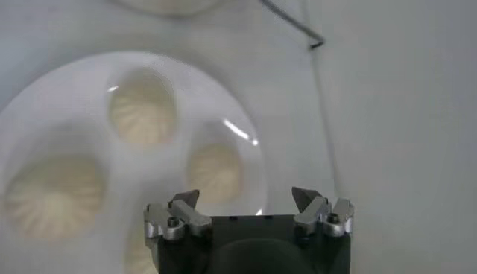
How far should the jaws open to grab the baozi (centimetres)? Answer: approximately 8.2 cm
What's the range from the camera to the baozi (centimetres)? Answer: approximately 35.8 cm
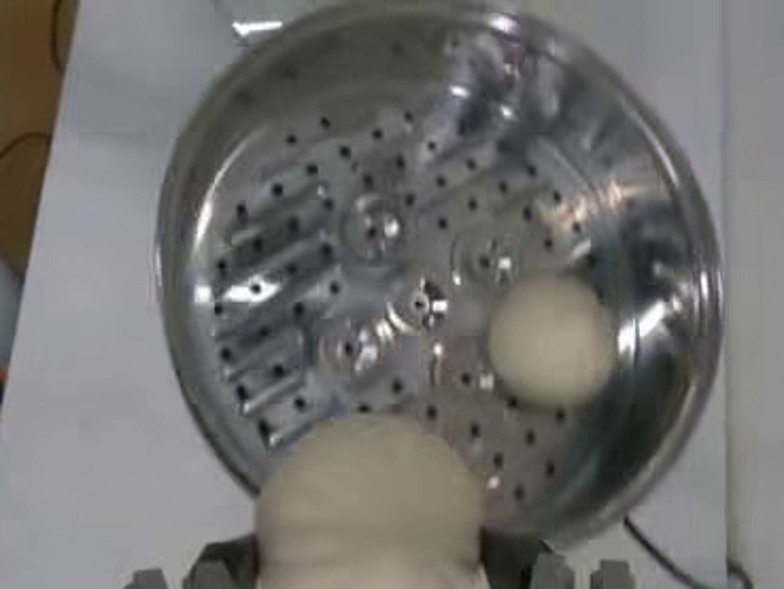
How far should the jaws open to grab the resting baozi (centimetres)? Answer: approximately 6.8 cm
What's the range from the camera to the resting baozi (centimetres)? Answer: approximately 39.3 cm
